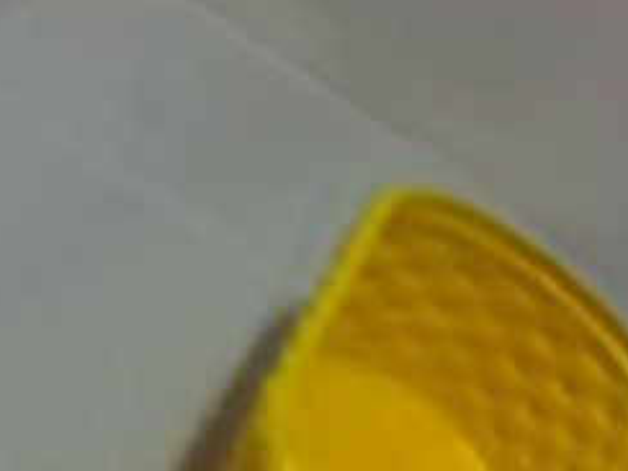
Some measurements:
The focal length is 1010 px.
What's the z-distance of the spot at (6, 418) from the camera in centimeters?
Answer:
37.3 centimetres.
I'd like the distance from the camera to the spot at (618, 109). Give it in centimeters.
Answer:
63.3 centimetres.
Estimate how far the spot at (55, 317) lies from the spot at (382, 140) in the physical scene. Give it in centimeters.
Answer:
29.5 centimetres.
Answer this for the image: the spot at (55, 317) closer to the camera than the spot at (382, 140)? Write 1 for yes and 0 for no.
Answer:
1
